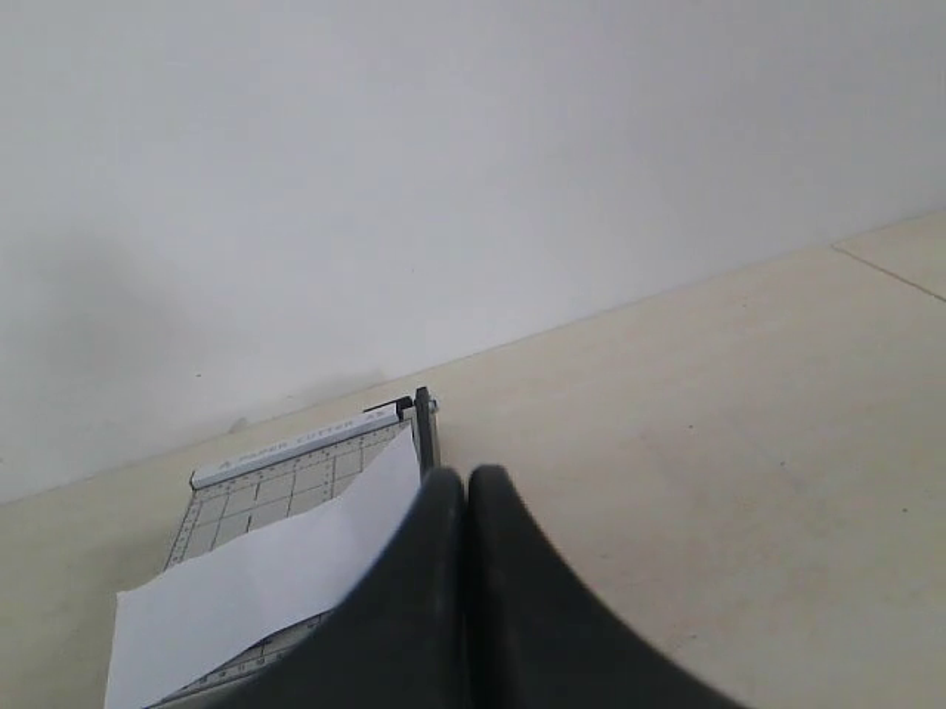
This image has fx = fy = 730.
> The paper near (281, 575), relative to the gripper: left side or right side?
left
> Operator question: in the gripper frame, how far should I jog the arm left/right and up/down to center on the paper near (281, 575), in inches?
4.1 to the left, then 8.3 down
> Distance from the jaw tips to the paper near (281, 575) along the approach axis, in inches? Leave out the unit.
9.9
